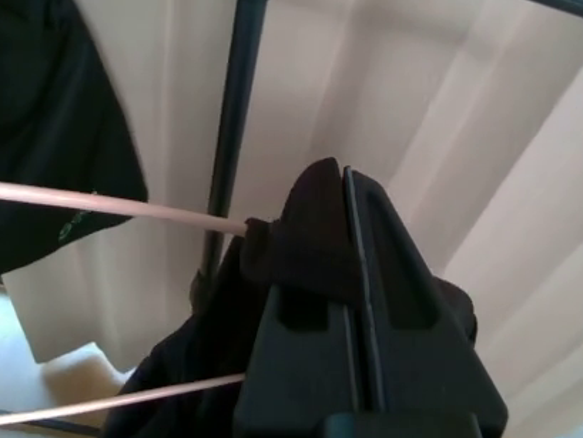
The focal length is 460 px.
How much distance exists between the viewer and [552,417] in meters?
1.196

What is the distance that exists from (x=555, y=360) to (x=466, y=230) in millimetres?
510

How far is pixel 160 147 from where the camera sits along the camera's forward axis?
0.753 meters

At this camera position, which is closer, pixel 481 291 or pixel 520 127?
pixel 520 127

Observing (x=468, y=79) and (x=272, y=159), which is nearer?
(x=468, y=79)

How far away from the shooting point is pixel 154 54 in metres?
0.632

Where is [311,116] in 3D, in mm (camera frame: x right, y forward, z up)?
(32, 678, 151)

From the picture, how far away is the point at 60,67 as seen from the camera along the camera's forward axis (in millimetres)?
514

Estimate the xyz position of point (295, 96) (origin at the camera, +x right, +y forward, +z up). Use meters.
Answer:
(0.008, 0.640, 0.170)

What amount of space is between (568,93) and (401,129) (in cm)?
20.7

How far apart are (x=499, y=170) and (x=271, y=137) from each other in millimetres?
331

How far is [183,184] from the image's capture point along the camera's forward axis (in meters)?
0.781

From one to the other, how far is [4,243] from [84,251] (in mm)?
305

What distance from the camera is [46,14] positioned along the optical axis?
47.9cm

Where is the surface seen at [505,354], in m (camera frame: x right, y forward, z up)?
(0.478, 1.015, -0.301)

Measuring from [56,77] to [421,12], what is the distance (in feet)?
1.381

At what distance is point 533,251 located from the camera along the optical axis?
2.500 feet

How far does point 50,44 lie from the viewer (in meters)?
0.490

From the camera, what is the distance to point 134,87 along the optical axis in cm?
65.7

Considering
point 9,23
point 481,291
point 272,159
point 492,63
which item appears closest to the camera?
point 9,23

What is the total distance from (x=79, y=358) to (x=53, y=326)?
21.5 centimetres

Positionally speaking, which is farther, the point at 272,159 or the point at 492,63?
the point at 272,159

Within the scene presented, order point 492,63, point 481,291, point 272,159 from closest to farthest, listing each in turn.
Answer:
1. point 492,63
2. point 272,159
3. point 481,291
